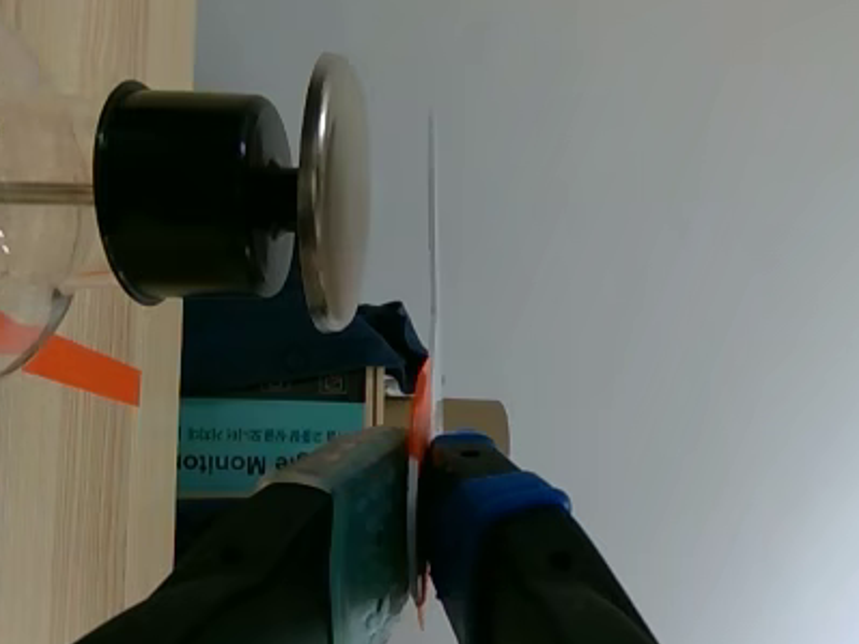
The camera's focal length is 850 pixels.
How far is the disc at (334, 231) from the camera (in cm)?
14.5
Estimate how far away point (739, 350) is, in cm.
109.6
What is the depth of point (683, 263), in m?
1.027
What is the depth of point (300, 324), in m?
0.573
